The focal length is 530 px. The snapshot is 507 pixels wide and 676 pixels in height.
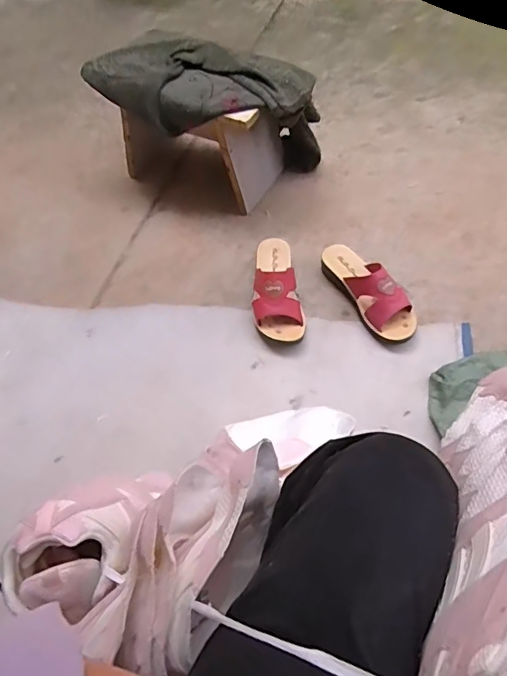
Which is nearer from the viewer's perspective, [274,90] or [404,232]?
[274,90]

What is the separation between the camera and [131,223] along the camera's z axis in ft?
3.521

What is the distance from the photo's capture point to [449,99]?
125.7 cm

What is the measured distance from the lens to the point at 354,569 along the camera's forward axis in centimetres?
32.8

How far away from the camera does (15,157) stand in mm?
1275

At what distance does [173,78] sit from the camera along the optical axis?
3.058 feet

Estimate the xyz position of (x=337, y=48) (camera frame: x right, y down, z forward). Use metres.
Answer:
(0.232, -0.798, 1.450)

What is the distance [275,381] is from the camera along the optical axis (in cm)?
87.4

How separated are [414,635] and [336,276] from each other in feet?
2.231

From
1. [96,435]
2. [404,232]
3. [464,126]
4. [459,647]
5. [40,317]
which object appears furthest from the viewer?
[464,126]

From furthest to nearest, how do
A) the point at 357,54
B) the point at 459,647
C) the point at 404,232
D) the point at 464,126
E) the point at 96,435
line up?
the point at 357,54 → the point at 464,126 → the point at 404,232 → the point at 96,435 → the point at 459,647

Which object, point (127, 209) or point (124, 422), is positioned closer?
point (124, 422)

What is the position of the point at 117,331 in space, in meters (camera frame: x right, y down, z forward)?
(-0.242, -0.011, 0.937)

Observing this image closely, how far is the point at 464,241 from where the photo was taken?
3.394ft

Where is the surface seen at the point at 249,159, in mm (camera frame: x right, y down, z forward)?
(-8, -346, 1018)

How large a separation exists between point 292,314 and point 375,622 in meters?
0.619

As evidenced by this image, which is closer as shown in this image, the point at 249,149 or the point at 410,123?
the point at 249,149

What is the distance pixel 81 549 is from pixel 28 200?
882 mm

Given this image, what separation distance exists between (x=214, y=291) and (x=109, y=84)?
1.386 feet

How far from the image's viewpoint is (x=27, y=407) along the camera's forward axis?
0.879 m

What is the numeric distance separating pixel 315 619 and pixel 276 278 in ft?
2.091

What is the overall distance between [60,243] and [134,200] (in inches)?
7.02

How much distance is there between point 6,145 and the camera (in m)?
1.323
